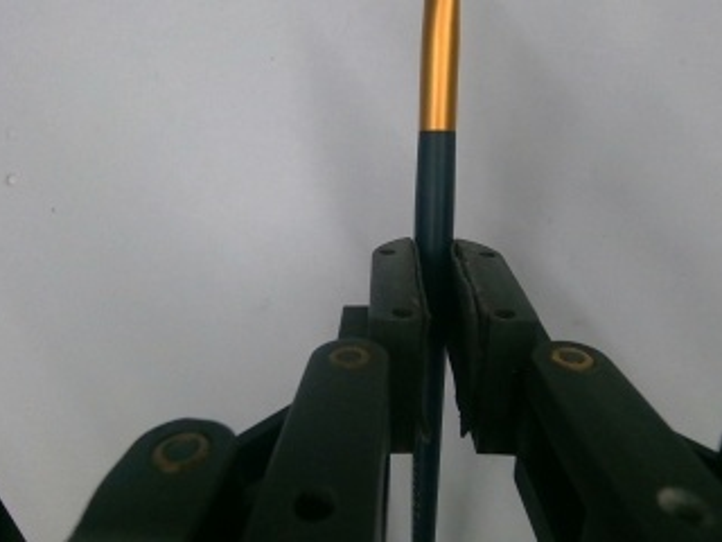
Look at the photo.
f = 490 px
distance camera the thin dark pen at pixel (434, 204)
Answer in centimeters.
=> 8.5cm
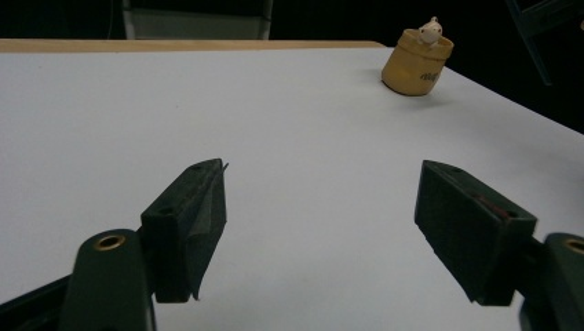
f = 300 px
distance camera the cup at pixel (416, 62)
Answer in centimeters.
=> 42.1cm
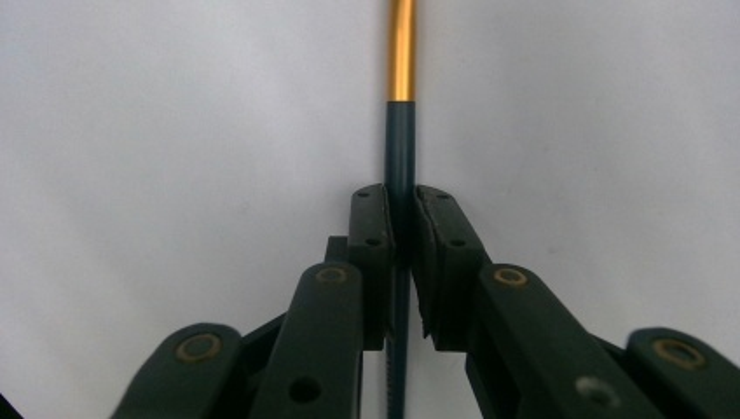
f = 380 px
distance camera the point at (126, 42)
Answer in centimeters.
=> 9.8cm
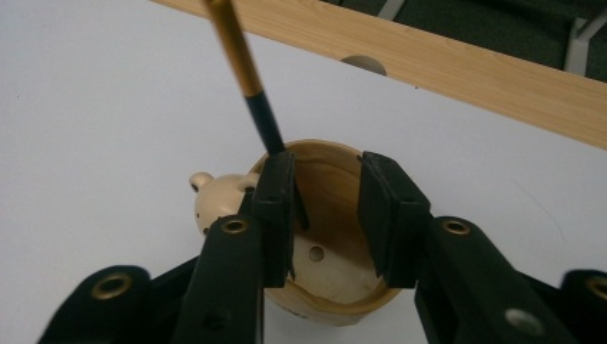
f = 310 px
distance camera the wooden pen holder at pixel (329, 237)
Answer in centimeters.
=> 18.4cm
